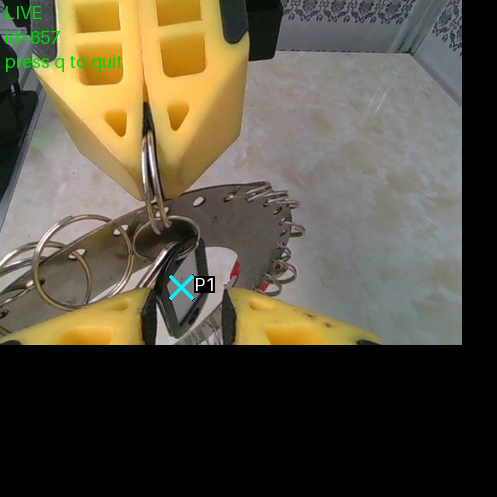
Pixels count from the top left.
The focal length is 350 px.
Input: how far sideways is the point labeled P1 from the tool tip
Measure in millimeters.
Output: left: 3 millimetres
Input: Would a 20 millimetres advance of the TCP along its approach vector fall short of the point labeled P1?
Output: yes
